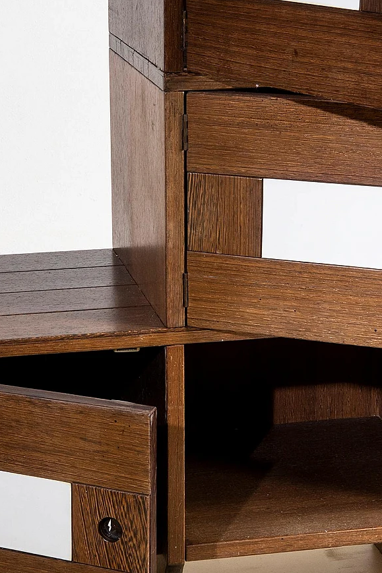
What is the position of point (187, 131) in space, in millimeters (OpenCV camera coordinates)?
(-5, -218, 1837)

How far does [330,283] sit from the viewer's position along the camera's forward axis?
6.07 feet

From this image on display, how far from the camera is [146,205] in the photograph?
2011 mm

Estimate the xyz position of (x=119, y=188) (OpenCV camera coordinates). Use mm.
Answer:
(-123, -169, 2258)

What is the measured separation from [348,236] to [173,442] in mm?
394

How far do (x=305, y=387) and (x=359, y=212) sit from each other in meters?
0.66

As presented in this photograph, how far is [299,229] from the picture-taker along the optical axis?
184 centimetres

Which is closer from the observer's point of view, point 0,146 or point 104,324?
point 104,324

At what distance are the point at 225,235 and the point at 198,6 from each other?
326mm

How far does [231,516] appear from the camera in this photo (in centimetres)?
205

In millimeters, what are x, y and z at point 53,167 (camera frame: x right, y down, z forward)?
(-421, -365, 3997)

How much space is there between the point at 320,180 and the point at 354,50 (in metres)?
0.22

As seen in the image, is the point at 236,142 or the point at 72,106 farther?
the point at 72,106

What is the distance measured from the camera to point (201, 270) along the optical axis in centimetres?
189

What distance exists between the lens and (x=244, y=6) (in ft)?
5.75

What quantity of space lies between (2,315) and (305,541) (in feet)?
1.88

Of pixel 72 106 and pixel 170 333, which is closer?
pixel 170 333

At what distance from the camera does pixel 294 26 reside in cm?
171

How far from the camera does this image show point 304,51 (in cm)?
171

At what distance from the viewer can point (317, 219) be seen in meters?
1.83

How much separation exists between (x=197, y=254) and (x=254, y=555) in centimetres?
59
